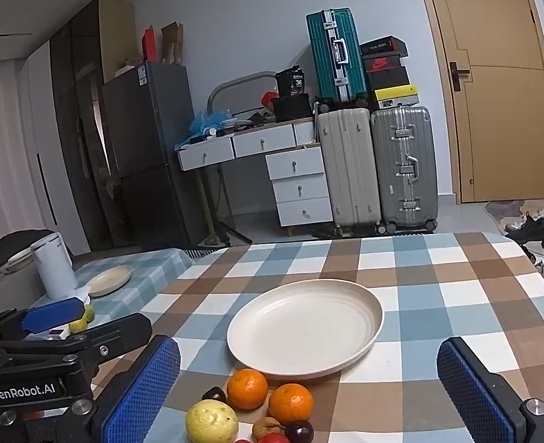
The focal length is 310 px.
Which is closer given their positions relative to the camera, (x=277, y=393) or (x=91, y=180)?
(x=277, y=393)

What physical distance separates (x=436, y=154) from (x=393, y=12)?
1.130 meters

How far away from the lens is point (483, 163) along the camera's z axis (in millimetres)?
1940

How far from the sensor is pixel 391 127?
5.305 feet

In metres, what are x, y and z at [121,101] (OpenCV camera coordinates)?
(-1.159, -0.928, 2.067)

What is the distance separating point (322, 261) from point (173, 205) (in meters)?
1.812

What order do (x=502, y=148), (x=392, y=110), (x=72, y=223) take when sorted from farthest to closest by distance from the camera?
(x=72, y=223)
(x=502, y=148)
(x=392, y=110)

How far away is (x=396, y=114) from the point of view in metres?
1.590

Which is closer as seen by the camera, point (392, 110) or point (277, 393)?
point (277, 393)

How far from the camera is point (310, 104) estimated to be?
1.850 metres

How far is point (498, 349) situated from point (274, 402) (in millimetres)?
249

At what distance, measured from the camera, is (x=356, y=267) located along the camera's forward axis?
529 millimetres

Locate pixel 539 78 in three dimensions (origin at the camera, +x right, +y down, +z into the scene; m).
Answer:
(1.975, -1.192, 1.545)

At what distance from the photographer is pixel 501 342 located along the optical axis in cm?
26.1

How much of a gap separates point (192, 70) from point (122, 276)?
2036 mm

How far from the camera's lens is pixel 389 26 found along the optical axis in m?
1.834

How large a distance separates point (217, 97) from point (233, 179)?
696mm

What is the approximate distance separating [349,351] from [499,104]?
237.0 centimetres

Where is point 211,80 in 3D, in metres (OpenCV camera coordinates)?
(-0.517, -1.159, 2.352)

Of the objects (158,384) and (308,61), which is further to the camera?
(308,61)

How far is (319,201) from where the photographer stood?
1921 mm

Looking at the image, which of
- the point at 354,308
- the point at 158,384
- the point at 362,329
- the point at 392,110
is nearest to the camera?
the point at 158,384

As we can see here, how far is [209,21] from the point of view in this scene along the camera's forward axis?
2.190m
